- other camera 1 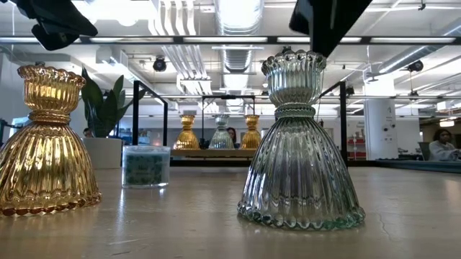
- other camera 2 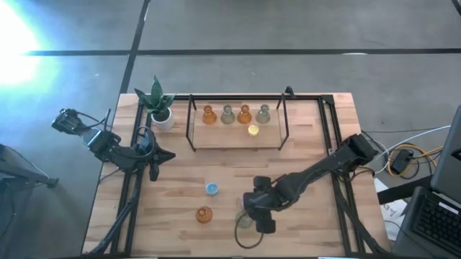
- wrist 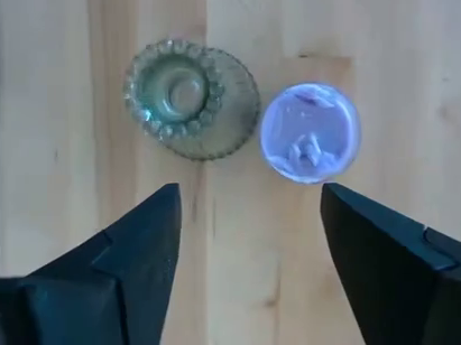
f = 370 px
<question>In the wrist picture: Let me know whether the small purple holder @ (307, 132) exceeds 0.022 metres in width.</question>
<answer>Yes.</answer>
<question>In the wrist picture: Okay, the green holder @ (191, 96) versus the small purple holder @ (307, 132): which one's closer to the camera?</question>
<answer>The green holder.</answer>
